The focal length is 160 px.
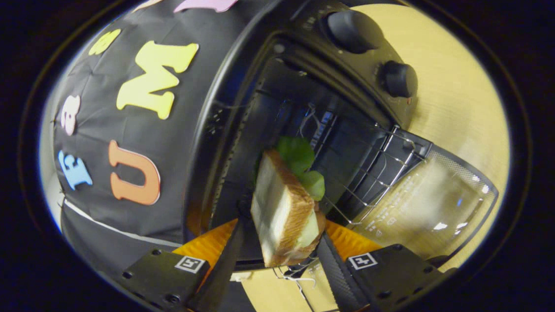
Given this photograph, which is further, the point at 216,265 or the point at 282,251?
the point at 282,251

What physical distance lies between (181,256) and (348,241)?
10.3cm

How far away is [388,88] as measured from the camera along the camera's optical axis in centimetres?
9.1

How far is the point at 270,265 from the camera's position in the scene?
96mm

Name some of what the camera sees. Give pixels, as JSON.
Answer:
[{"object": "sandwich", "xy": [283, 210]}, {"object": "toaster oven", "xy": [310, 102]}]

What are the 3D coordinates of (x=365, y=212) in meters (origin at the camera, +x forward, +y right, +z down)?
(0.163, 0.110, 0.081)

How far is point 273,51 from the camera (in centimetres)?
6.3

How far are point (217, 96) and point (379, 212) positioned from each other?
0.687 feet

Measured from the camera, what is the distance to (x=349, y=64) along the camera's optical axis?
74mm

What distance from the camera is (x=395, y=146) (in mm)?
133

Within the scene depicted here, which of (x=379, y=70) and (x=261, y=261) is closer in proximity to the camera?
(x=379, y=70)

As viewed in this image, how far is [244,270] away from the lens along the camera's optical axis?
158 mm

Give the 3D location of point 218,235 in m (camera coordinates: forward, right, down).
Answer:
(0.097, -0.044, 0.067)

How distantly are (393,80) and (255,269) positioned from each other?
29.7 cm

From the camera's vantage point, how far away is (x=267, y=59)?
2.54 inches

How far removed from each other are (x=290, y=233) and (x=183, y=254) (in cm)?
7.1

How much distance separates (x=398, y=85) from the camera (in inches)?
3.27

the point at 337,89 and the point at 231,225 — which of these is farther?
the point at 231,225
